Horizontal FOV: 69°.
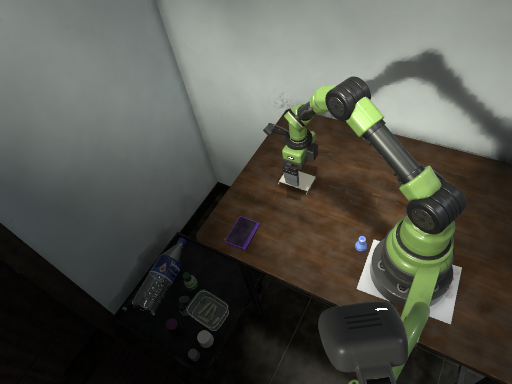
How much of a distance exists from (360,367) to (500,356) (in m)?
0.586

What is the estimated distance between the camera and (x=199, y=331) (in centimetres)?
144.2

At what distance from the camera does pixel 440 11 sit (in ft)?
2.849

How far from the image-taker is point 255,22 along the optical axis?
45.30 inches

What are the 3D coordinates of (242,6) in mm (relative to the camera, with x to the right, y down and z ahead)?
(-41, -563, 1131)

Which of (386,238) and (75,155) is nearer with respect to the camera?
(386,238)

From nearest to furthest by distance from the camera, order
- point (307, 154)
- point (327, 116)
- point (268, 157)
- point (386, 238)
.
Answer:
point (386, 238), point (307, 154), point (268, 157), point (327, 116)

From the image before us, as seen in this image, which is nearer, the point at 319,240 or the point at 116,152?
the point at 319,240

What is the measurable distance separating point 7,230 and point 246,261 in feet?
2.322

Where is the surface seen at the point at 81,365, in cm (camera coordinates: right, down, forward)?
(-76.0, 75.6, 162.4)

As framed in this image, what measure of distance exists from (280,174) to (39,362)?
122.0 cm

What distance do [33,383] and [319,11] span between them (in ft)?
5.574

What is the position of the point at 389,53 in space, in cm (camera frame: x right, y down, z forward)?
(36.1, -37.4, 100.8)

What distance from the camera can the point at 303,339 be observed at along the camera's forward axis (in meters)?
1.564

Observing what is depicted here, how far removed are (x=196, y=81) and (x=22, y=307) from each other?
105.3 cm

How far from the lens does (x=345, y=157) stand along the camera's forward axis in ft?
3.792

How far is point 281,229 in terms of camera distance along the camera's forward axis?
3.373 ft

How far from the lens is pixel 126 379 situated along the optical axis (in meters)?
1.557

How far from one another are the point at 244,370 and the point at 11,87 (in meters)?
1.285

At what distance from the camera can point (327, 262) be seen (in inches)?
37.38

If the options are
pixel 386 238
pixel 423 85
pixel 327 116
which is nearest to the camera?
pixel 386 238

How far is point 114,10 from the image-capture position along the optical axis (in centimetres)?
116.3
